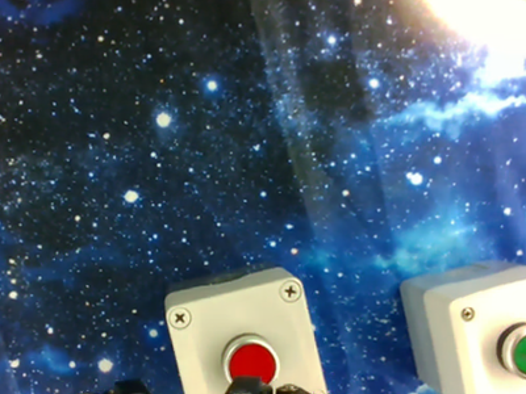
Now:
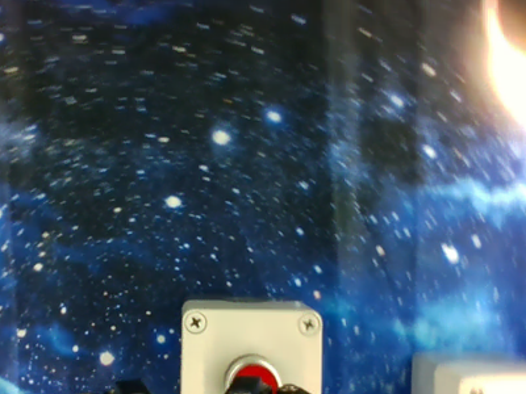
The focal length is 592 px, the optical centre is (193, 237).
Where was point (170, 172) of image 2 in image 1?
[120, 168]
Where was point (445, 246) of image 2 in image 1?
[408, 173]
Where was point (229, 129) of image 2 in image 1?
[169, 109]
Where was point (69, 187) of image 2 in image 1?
[22, 207]
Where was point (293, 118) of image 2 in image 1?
[232, 83]
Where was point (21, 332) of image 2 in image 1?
[14, 363]
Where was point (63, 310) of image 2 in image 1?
[50, 330]
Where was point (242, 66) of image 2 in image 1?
[168, 41]
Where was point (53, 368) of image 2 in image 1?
[55, 388]
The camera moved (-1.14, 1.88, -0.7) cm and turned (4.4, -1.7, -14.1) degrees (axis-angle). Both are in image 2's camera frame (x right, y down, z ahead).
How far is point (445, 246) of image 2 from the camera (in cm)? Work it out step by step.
Same point in image 1: (408, 173)
Lens distortion: small
With the camera's turn undone = (408, 173) rotated by (-4.4, 1.7, 14.1) degrees = (431, 275)
Shift in y = 275 - 246 = 29 px
Pixels from centre = 275 - 237 = 38 px
Depth = (focal length × move down - pixels from centre × move ahead) / shift = (592 × 1.88 - 38 × (-0.7)) / 29 = (1112.96 - (-26.6)) / 29 = 1139.56 / 29 = 39.3 cm
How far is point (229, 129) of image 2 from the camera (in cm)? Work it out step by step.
Same point in image 1: (169, 109)
Lens distortion: small
With the camera's turn undone = (169, 109) rotated by (-4.4, 1.7, 14.1) degrees = (213, 156)
Shift in y = 156 - 129 = 27 px
Pixels from centre = 156 - 237 = -81 px
Depth = (focal length × move down - pixels from centre × move ahead) / shift = (592 × 1.88 - (-81) × (-0.7)) / 27 = (1112.96 - 56.7) / 27 = 1056.26 / 27 = 39.1 cm
